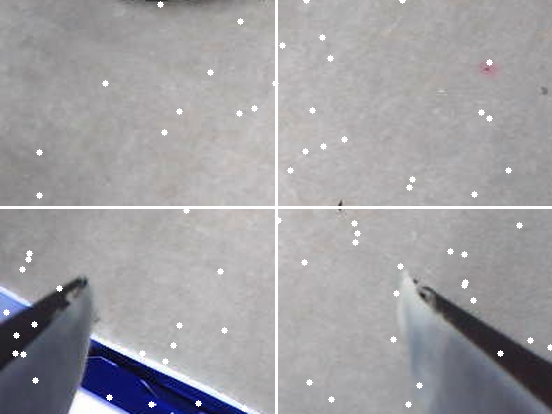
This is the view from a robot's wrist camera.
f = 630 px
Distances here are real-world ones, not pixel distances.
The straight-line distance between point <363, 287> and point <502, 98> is 14.9 centimetres.
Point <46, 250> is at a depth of 38.9 centimetres.
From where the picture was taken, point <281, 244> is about 38.0 centimetres away.
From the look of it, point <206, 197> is 39.3 centimetres from the camera.
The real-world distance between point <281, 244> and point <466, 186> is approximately 11.6 centimetres.
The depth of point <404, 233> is 37.6 centimetres.
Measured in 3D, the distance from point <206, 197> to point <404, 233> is 12.3 centimetres.
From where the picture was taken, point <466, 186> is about 38.2 centimetres away.
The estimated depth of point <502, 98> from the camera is 39.7 centimetres.
